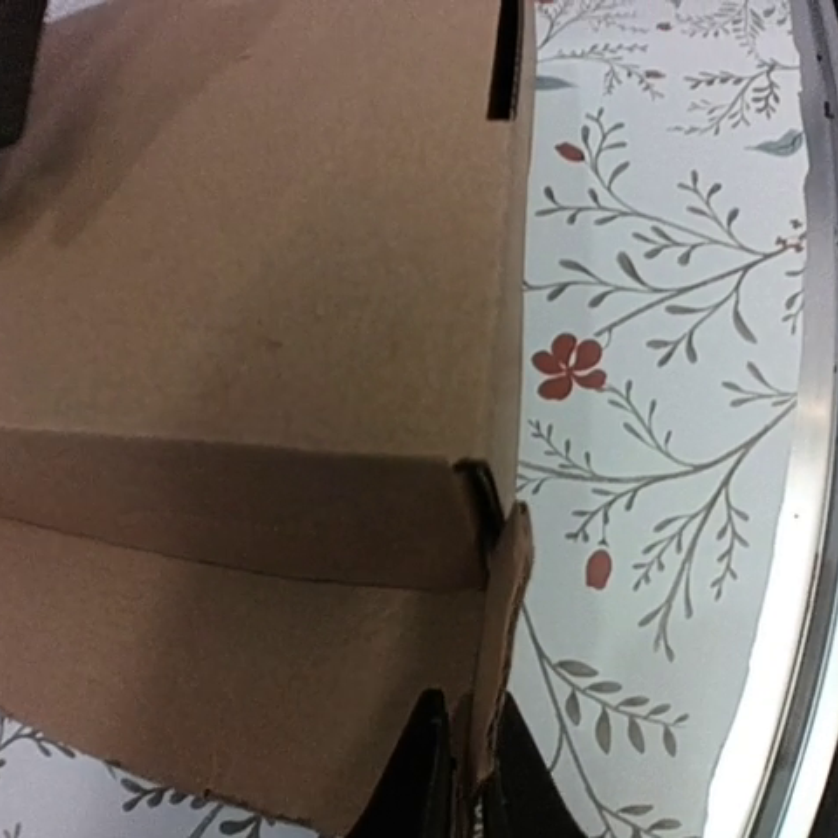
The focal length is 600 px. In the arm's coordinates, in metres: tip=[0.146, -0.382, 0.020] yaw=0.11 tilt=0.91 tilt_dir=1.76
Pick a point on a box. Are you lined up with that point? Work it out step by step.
Box: at (219, 522)
Going straight down, the gripper lands at: (466, 717)
Offset right in the picture ≈ -0.043 m
Offset up in the picture ≈ 0.031 m
Picture right, in the arm's axes = (cos(yaw), sin(yaw)) = (cos(0.11), sin(0.11)) = (0.994, 0.110)
Picture up, in the arm's axes = (-sin(yaw), cos(yaw)) = (-0.110, 0.994)
Move = offset right · picture right + offset up · picture up = -0.043 · (0.994, 0.110) + 0.031 · (-0.110, 0.994) = (-0.046, 0.026) m
New position = tip + move = (0.146, -0.382) + (-0.046, 0.026) = (0.100, -0.356) m
Distance to move = √((-0.046)² + 0.026²) = 0.053 m
Lined up (within 0.02 m)? 0.053 ≥ 0.02, so no
